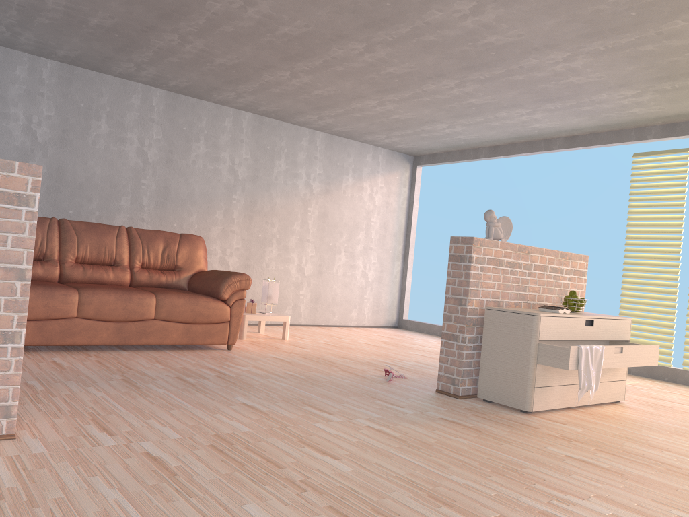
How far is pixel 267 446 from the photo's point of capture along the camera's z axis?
8.17ft

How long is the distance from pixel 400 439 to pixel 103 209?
172 inches

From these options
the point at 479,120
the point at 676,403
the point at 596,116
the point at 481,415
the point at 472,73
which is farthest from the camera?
the point at 479,120

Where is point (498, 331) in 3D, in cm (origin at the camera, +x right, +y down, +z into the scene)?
(98, 46, 380)

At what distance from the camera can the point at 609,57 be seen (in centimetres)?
431

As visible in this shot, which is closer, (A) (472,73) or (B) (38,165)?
(B) (38,165)

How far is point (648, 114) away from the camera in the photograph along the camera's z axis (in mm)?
5557

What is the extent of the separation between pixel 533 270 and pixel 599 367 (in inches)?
35.9

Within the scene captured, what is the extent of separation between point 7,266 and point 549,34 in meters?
3.54

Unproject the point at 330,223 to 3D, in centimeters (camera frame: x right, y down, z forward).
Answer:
(-19, -45, 770)

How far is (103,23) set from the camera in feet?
15.0

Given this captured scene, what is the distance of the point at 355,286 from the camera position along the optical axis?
8.01 m

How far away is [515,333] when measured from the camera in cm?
370

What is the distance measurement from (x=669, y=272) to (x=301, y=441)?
4.56 meters

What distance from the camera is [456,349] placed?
3918 millimetres

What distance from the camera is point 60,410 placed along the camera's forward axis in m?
2.74

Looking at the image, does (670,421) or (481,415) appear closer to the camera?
(481,415)

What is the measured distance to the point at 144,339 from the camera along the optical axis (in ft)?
14.8

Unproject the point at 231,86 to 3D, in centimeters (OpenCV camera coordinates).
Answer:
(-113, -171, 594)

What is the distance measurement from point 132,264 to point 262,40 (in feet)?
7.12

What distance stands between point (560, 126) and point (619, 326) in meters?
2.82

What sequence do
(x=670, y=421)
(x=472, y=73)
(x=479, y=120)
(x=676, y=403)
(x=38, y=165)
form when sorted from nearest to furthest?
(x=38, y=165)
(x=670, y=421)
(x=676, y=403)
(x=472, y=73)
(x=479, y=120)

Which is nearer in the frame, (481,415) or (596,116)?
(481,415)
